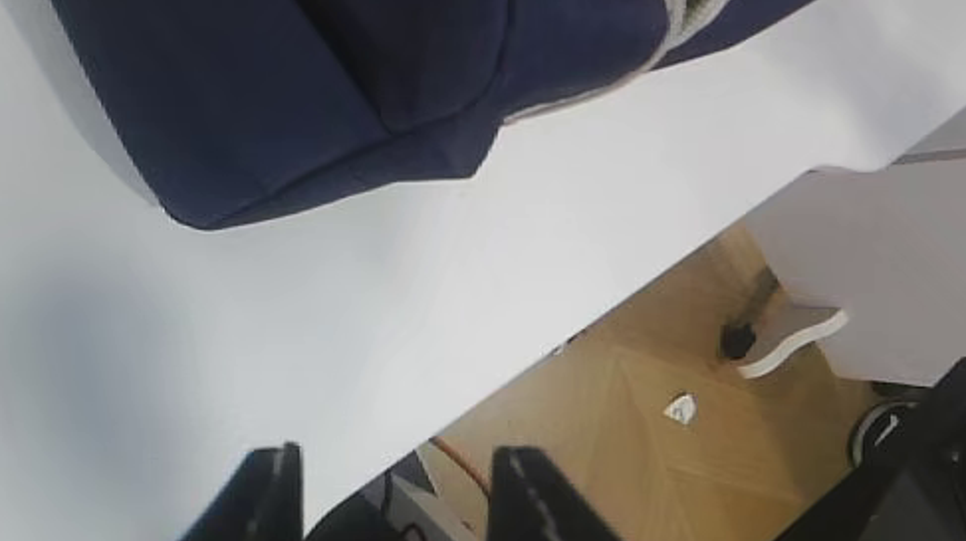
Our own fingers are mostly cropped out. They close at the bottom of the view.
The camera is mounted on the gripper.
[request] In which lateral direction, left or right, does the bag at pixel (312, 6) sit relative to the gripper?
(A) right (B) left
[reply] B
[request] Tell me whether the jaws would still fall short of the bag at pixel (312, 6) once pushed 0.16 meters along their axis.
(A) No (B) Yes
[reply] A
